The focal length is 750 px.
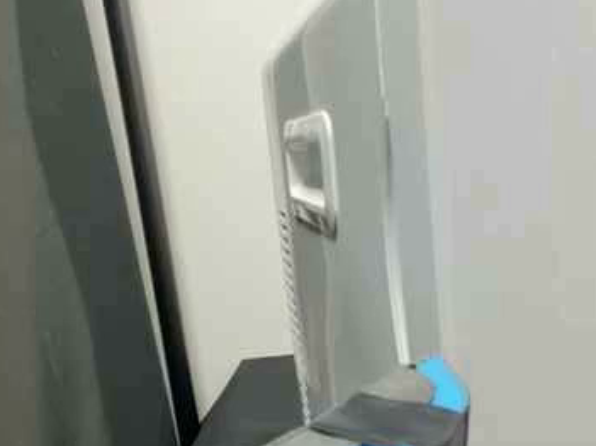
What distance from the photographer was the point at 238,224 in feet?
4.93

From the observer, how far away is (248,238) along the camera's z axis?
1.50 meters

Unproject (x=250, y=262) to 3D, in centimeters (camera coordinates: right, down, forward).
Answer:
(-9.4, 7.8, 150.7)

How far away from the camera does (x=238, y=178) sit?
1491 millimetres

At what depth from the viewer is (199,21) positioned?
1472 millimetres

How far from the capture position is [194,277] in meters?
1.53

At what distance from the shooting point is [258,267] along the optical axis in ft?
4.94

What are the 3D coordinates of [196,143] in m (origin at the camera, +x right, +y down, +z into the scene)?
(-0.196, -0.152, 1.499)

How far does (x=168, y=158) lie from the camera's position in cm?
151.2

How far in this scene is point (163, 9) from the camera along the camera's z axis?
148.3 centimetres

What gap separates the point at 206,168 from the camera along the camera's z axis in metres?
1.50
